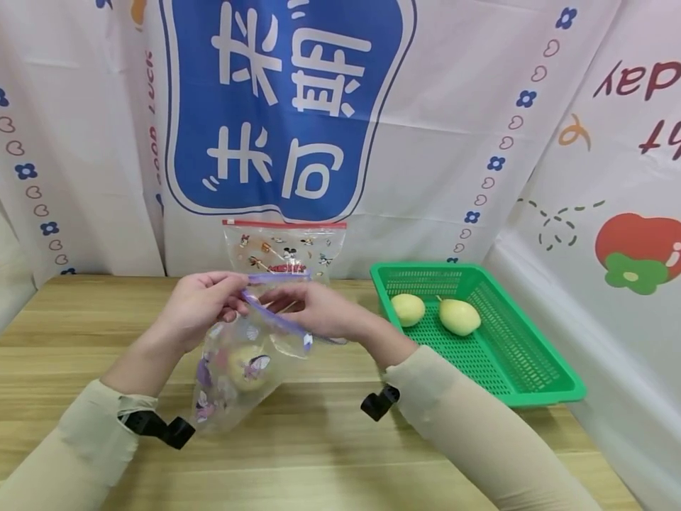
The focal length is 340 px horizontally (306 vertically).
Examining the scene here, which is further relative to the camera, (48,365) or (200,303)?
(48,365)

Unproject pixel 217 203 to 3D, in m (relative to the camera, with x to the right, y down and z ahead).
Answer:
(-0.244, -0.115, 0.657)

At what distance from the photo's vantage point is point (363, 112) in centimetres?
64.2

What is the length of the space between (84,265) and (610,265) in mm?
1030

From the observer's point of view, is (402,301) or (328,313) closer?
(328,313)

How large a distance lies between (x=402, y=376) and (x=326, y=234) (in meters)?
0.412

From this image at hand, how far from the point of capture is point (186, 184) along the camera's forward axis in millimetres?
612

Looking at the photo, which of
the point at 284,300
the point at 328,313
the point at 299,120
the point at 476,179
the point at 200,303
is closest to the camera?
the point at 200,303

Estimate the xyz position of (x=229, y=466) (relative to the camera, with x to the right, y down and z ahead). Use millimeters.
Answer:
(-148, 315, 445)

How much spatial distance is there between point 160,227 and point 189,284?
0.391m

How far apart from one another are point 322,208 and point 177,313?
0.430 metres

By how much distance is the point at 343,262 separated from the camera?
0.842 metres

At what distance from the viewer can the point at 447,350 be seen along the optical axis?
70.9 cm

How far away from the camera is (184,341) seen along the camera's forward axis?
0.363 metres

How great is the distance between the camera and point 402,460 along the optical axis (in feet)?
1.676

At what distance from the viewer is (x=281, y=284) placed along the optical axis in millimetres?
464

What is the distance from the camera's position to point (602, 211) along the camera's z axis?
2.032ft

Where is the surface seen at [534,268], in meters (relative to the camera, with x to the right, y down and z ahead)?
(0.406, 0.030, 0.761)

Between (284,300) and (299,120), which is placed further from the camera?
(299,120)

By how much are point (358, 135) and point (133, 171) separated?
1.347 feet

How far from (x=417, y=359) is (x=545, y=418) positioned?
406 mm

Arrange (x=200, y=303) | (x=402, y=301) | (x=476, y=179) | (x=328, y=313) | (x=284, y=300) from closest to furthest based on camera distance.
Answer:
1. (x=200, y=303)
2. (x=328, y=313)
3. (x=284, y=300)
4. (x=402, y=301)
5. (x=476, y=179)

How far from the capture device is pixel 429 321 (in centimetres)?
75.6
